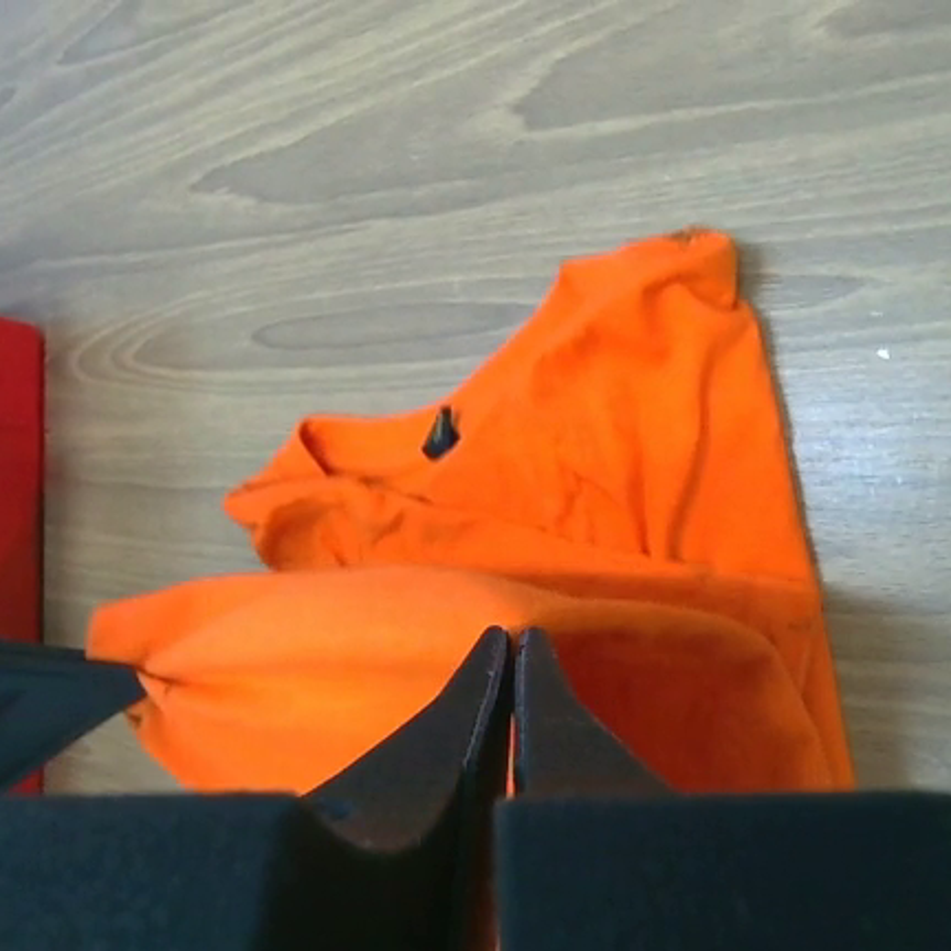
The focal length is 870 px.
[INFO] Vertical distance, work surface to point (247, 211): 0.0 centimetres.
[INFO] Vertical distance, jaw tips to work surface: 12.4 centimetres.
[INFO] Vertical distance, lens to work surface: 24.2 centimetres.
